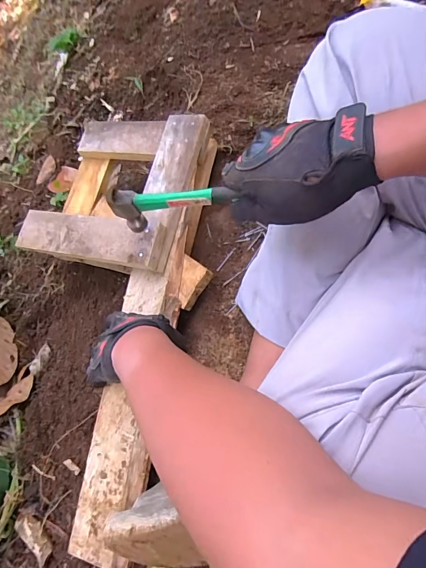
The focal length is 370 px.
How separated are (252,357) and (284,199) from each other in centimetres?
23.8

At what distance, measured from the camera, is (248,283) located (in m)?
0.495

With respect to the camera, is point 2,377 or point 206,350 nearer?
point 206,350

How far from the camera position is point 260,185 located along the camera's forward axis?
327 mm

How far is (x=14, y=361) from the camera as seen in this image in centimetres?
62.1

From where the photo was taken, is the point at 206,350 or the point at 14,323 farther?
the point at 14,323

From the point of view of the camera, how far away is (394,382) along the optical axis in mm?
284

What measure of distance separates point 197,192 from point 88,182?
31.9 centimetres

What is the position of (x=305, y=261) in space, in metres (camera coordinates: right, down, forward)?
(0.104, -0.025, 0.419)

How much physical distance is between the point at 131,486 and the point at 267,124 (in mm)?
578

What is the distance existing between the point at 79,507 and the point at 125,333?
10.59 inches

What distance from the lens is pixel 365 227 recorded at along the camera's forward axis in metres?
0.406

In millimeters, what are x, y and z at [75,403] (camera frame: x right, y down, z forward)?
(-207, 180, 563)

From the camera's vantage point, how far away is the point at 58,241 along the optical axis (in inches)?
21.22

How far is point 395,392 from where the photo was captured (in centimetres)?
28.0

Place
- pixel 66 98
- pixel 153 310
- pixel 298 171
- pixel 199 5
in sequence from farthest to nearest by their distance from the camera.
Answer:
pixel 66 98 → pixel 199 5 → pixel 153 310 → pixel 298 171

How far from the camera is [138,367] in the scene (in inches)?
12.65

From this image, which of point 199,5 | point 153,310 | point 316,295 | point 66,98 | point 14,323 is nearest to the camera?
point 316,295

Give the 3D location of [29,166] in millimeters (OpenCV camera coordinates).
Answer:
(-515, -329, 1038)

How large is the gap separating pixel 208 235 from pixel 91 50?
0.871 meters

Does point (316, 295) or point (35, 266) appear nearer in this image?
point (316, 295)

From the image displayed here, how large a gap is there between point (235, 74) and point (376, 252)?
1.519ft

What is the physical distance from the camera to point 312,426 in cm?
27.3
